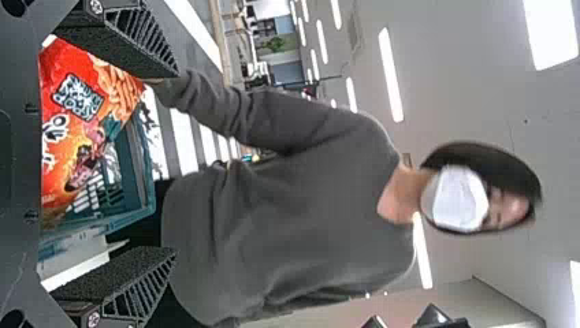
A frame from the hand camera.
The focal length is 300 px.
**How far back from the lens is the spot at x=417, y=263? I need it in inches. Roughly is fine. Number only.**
170

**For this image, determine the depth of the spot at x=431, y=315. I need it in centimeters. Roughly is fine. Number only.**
170

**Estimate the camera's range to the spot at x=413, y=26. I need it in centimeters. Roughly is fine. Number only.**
328

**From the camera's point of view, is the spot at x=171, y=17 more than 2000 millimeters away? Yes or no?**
Yes

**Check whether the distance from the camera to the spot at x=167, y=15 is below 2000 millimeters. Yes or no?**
No

